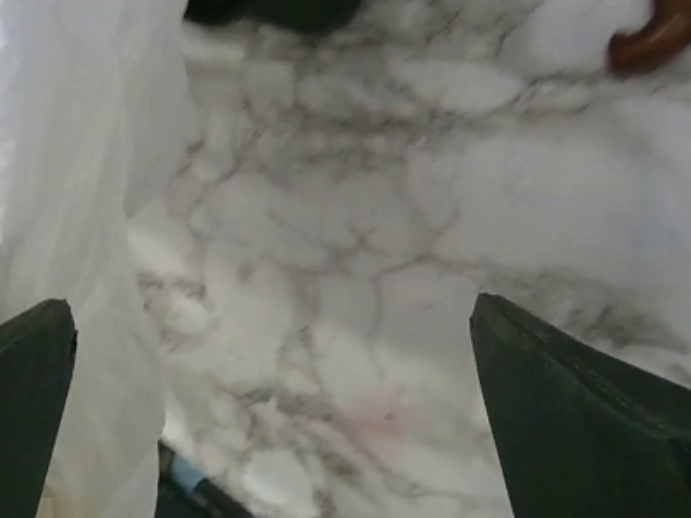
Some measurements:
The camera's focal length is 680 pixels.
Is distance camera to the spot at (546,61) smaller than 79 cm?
Yes.
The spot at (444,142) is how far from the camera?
36.7 cm.
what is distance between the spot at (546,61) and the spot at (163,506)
38.7 cm.
